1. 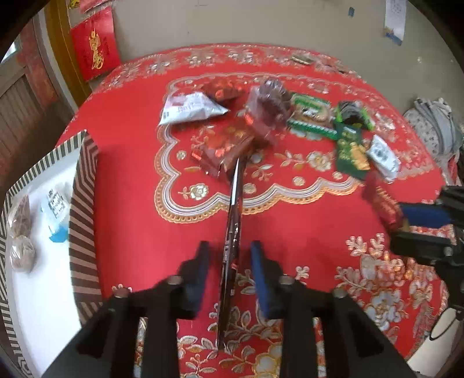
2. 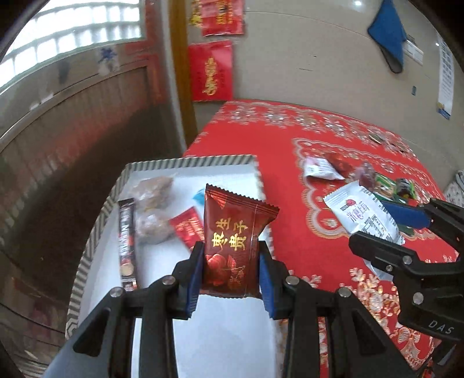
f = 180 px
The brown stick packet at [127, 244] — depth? It's 17.7 centimeters away.
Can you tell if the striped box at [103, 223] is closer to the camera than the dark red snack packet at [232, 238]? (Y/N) N
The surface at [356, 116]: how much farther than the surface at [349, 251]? The gap is 36.2 centimeters.
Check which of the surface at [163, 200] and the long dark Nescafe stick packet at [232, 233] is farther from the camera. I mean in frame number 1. It's the surface at [163, 200].
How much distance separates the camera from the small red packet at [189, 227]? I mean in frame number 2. 19.4 centimeters.
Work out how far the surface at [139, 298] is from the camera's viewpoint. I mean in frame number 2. 6.6 centimeters.
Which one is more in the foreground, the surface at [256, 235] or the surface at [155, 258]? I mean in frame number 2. The surface at [256, 235] is closer to the camera.
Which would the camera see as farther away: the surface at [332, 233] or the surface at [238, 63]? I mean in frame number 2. The surface at [238, 63] is more distant.
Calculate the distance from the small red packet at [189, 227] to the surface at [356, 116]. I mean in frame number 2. I'd say 78.7 centimeters.
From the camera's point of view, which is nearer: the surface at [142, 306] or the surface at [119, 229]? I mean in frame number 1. The surface at [142, 306] is closer.
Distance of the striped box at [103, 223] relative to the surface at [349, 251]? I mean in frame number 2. approx 33.9 centimeters
